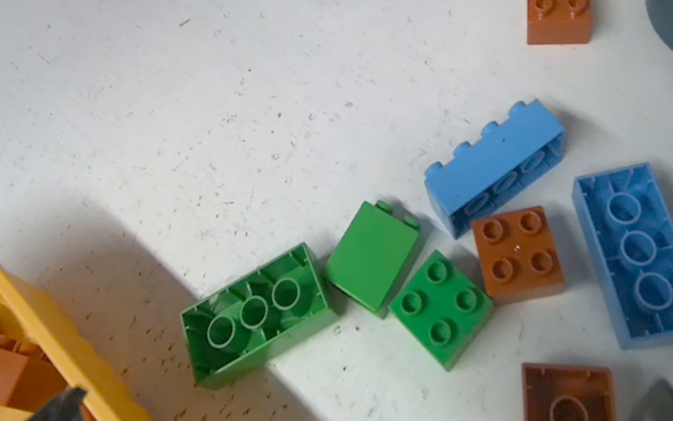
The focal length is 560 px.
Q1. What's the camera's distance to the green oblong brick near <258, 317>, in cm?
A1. 27.4 cm.

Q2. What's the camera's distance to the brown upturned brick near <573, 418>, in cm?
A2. 22.1 cm.

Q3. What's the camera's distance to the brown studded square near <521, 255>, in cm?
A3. 24.1 cm.

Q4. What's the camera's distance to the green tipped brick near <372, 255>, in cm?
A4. 26.4 cm.

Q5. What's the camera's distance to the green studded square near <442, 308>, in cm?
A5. 24.4 cm.

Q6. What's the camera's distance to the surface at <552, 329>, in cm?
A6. 24.7 cm.

